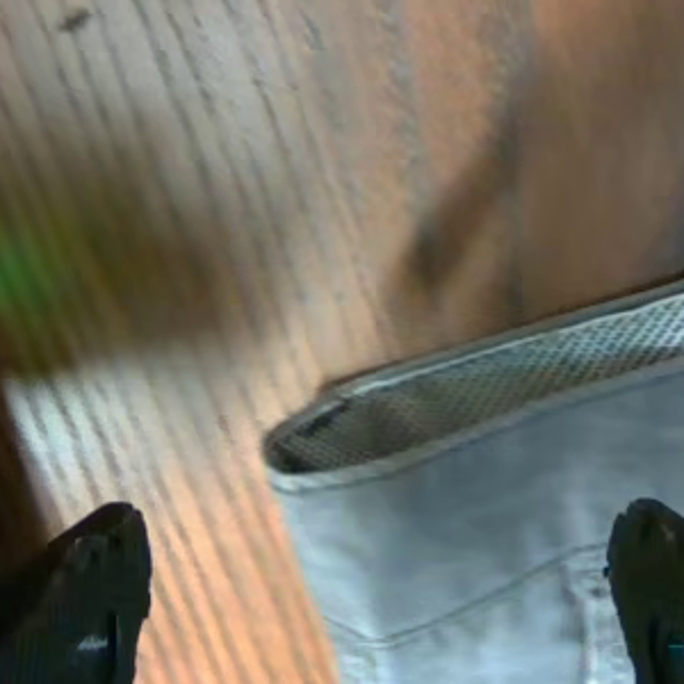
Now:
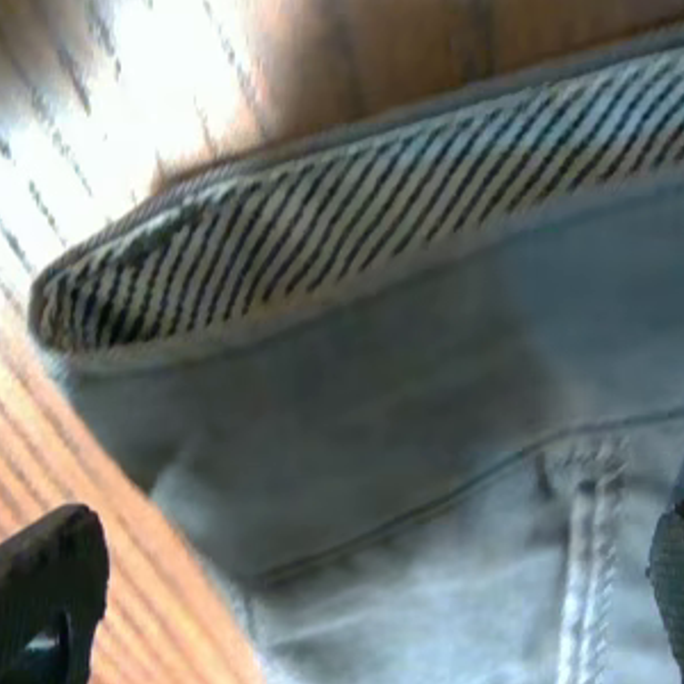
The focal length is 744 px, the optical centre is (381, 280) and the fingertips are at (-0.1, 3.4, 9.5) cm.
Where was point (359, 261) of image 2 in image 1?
[446, 432]
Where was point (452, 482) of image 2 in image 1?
[505, 579]
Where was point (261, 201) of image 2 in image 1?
[387, 397]
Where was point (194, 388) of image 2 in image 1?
[350, 507]
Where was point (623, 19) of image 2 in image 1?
[594, 295]
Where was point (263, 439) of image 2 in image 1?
[388, 542]
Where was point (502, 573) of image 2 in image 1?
[541, 661]
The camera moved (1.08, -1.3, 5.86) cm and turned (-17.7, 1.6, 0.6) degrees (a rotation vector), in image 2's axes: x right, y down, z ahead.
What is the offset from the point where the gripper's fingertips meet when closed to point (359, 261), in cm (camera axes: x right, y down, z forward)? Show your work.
Same point in image 1: (446, 432)
Lens distortion: small
Corrected for the turn = (446, 432) rotated by (17.7, -1.6, -0.6) degrees = (425, 199)
Shift in x = 425 - 359 = 66 px
Pixels from centre = 425 - 381 = 44 px
Depth = (focal length × move right - pixels from centre × move ahead) / shift = (744 × 1.08 - 44 × 5.86) / 66 = (803.52 - 257.84) / 66 = 545.68 / 66 = 8.3 cm
Right of the camera = (x - centre x) × depth / focal length = (359 - 381) × 8.3 / 744 = -0.2 cm
Down from the camera = (y - centre y) × depth / focal length = (261 - 280) × 8.3 / 744 = -0.2 cm
From the fingertips = (right, down, depth) - fingertips = (-0.2, -0.2, 8.3) - (-0.1, 3.4, 9.5) = (-0.1, -3.6, -1.2) cm
Would closing now pinch that exact spot? no
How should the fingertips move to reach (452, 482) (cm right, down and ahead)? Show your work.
Same point in image 1: (505, 579)
Lens distortion: small
Corrected for the turn = (505, 579) rotated by (17.7, -1.6, -0.6) degrees = (478, 333)
Shift in y = 333 - 482 = -149 px
Pixels from centre = 333 - 280 = 53 px
Depth = (focal length × move down - pixels from centre × move ahead) / shift = (744 × (-1.3) - 53 × 5.86) / (-149) = (-967.2 - 310.58) / (-149) = -1277.78 / (-149) = 8.6 cm
Right of the camera = (x - centre x) × depth / focal length = (452 - 381) × 8.6 / 744 = 0.8 cm
Down from the camera = (y - centre y) × depth / focal length = (482 - 280) × 8.6 / 744 = 2.3 cm
From the fingertips = (right, down, depth) - fingertips = (0.8, 2.3, 8.6) - (-0.1, 3.4, 9.5) = (0.9, -1.1, -0.9) cm
Would closing now pinch that exact spot? maybe
